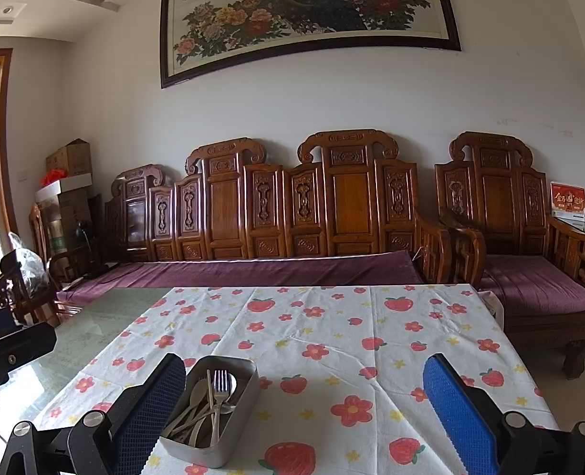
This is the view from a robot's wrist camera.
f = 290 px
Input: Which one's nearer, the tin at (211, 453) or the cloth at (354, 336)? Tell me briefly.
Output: The tin is in front.
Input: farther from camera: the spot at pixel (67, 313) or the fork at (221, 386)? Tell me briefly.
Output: The spot at pixel (67, 313), I'd say.
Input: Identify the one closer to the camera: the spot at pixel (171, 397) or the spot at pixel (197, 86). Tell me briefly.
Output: The spot at pixel (171, 397), by the look of it.
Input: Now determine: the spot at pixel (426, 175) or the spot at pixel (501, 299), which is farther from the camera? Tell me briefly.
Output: Probably the spot at pixel (426, 175).
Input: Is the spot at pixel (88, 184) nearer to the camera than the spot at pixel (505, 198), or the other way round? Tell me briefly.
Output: Going with the spot at pixel (505, 198).
